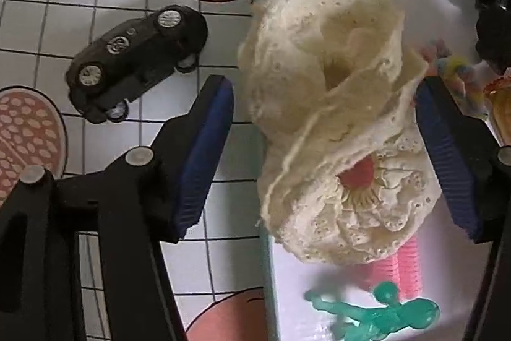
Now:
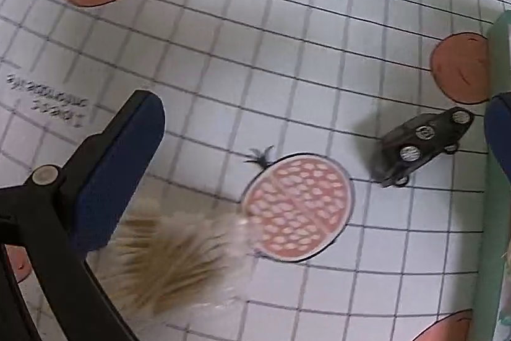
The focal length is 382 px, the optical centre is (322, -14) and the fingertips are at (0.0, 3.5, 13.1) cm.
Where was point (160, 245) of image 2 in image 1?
out of view
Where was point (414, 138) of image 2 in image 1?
[101, 53]
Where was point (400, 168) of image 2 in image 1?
[91, 95]
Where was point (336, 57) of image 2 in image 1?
out of view
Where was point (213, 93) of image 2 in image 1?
out of view
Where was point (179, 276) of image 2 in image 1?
out of view
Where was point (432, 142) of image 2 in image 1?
[127, 56]
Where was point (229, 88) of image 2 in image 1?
out of view
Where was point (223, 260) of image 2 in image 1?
out of view
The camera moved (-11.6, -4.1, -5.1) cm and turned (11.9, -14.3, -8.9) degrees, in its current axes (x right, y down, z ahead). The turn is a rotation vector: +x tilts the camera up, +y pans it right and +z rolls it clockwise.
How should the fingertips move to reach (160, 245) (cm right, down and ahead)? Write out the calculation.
Match in image 1: out of view, so can't triangulate
Estimated depth ≈ 14.1 cm
Right of the camera ≈ -7.8 cm
Down from the camera ≈ 12.5 cm
Offset = (right, down, depth) - fingertips = (-7.8, 12.5, 14.1) - (0.0, 3.5, 13.1) = (-7.8, 9.0, 1.0) cm
Between the fingers? no
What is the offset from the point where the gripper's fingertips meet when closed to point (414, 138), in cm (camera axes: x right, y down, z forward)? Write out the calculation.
Match in image 1: (101, 53)
Lens distortion: too large to triangulate
Estimated depth ≈ 20.5 cm
Right of the camera ≈ 5.4 cm
Down from the camera ≈ 8.8 cm
Offset = (right, down, depth) - fingertips = (5.4, 8.8, 20.5) - (0.0, 3.5, 13.1) = (5.4, 5.3, 7.4) cm
Between the fingers? no
